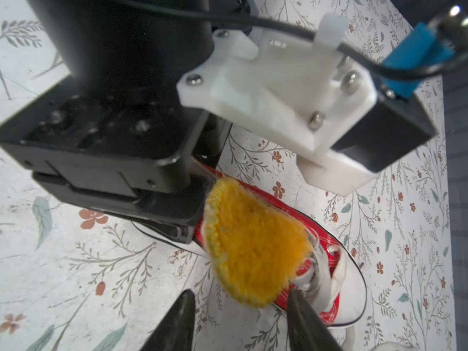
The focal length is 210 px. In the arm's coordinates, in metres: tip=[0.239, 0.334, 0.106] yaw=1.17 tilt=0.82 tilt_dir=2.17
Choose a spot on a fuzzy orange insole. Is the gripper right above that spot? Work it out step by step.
Fuzzy orange insole: pixel (255, 253)
Spot straight below the gripper: (188, 268)
Gap right in the image ≈ -0.003 m
Gap up in the image ≈ 0.022 m
Image right, in the arm's axes = (cos(yaw), sin(yaw)) = (cos(1.17), sin(1.17)) = (0.390, 0.921)
Image up, in the arm's axes = (-sin(yaw), cos(yaw)) = (-0.921, 0.390)
Move = gap right × image right + gap up × image up = -0.003 × (0.390, 0.921) + 0.022 × (-0.921, 0.390) = (-0.021, 0.006) m
Target = tip + move = (0.239, 0.334) + (-0.021, 0.006) = (0.218, 0.340) m
Distance to move = √((-0.021)² + 0.006²) = 0.022 m
Lined up (within 0.02 m)? 0.022 ≥ 0.02, so no
